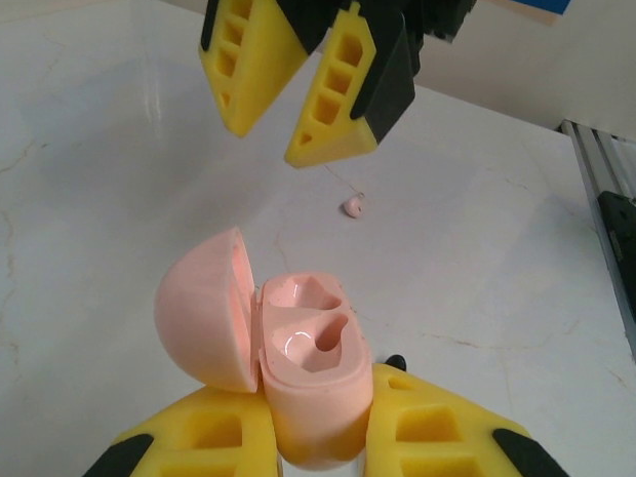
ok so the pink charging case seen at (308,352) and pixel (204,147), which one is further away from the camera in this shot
pixel (204,147)
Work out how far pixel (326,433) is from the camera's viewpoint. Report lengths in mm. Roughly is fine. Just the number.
67
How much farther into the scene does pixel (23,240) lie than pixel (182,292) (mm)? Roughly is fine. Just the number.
190
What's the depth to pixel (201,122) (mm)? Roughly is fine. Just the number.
401
